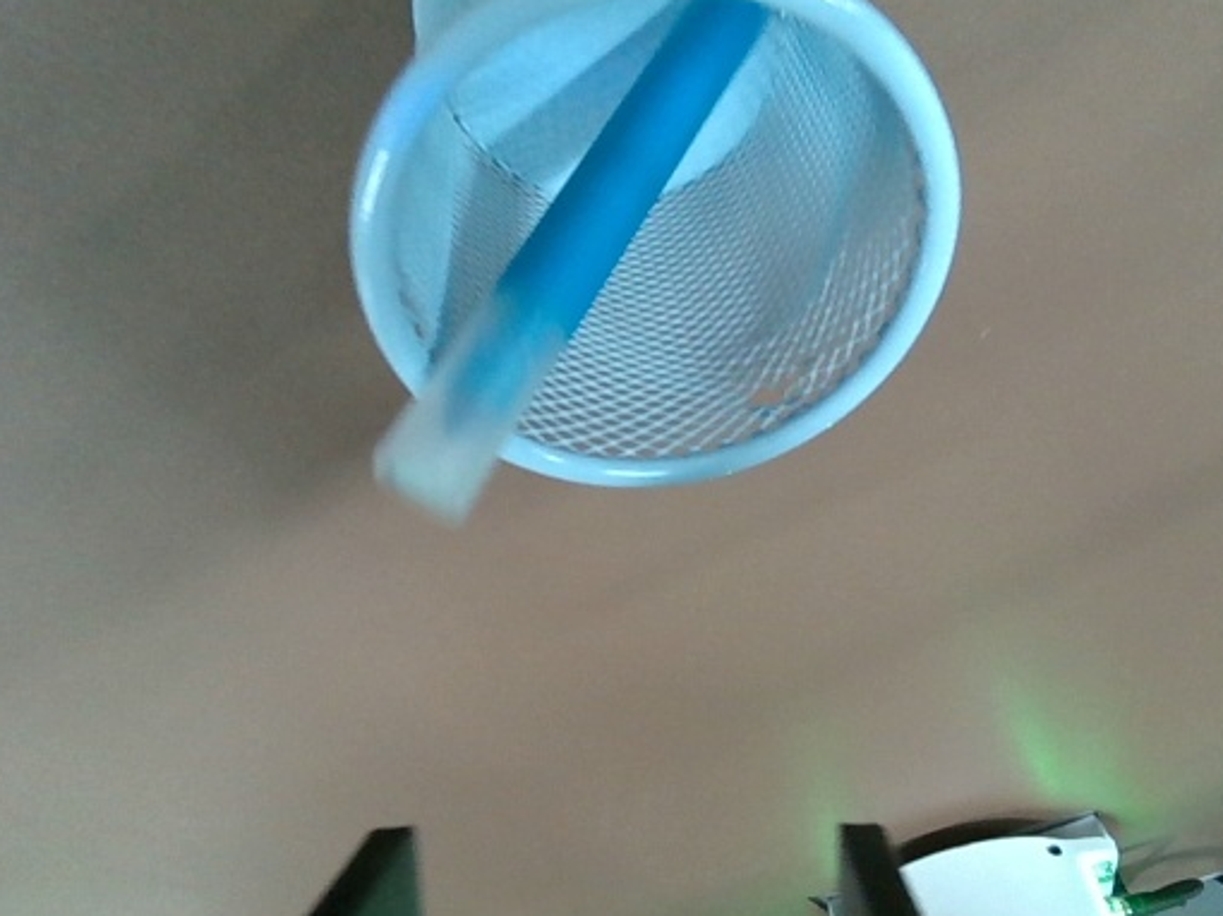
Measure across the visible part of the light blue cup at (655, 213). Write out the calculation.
Physical size ≈ 8.8 cm
Opposite edges: (353, 213), (958, 213)
Apparent size = 958 - 353 = 605 px
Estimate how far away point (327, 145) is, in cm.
21.3
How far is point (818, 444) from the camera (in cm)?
30.5
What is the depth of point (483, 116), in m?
0.210
